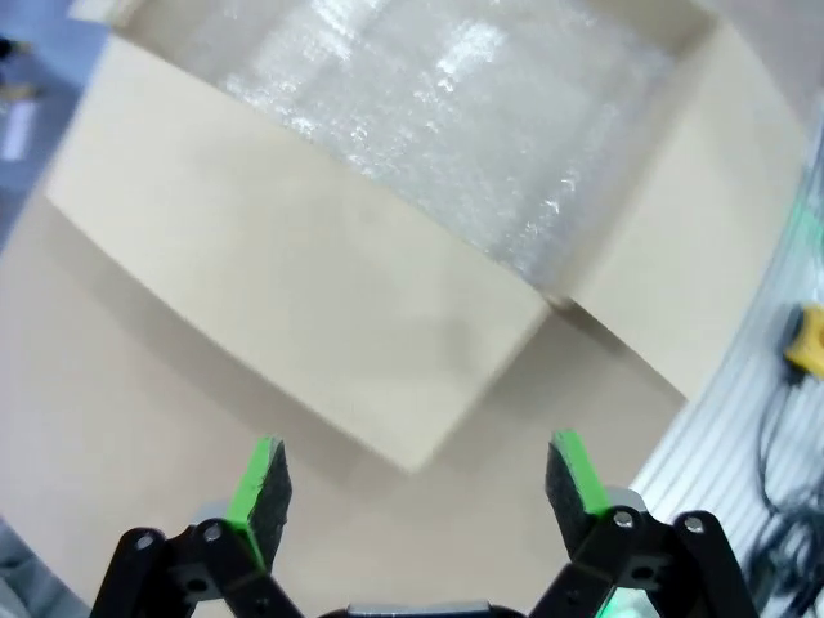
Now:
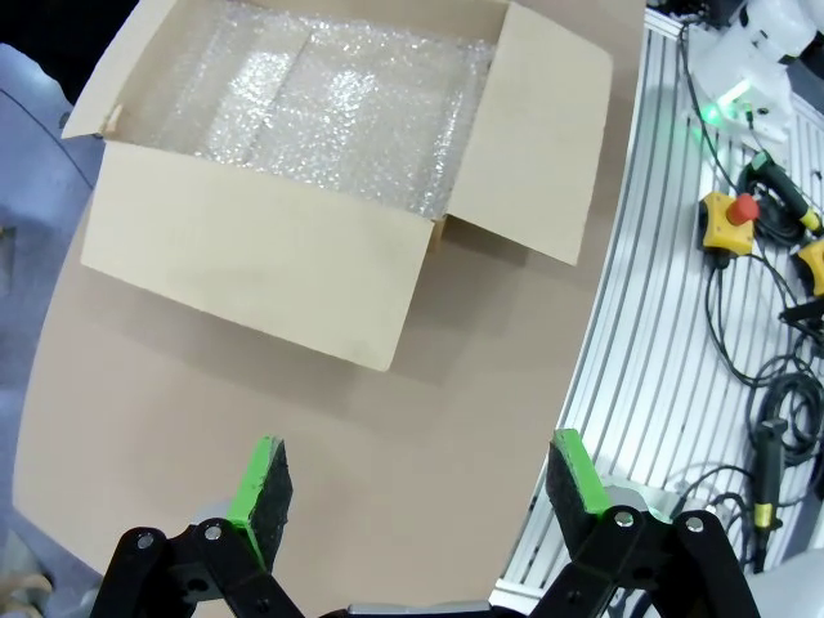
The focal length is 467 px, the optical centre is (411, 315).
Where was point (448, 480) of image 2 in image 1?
[448, 577]
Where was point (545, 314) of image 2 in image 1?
[622, 422]
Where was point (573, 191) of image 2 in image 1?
[726, 307]
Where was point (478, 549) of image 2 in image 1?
out of view
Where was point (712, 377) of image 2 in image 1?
[740, 493]
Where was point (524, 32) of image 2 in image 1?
[729, 67]
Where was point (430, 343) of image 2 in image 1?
[479, 423]
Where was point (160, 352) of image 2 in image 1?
[133, 331]
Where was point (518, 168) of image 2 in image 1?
[680, 260]
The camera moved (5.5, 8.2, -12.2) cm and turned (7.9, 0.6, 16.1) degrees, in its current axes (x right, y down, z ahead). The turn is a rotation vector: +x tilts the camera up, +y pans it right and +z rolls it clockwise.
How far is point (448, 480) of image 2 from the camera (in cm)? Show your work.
Match in image 1: (448, 577)
Lens distortion: too large to triangulate
Depth by eye ≈ 43.1 cm
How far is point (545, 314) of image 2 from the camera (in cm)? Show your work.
Match in image 1: (622, 422)
Lens distortion: too large to triangulate
Depth by eye ≈ 45.2 cm
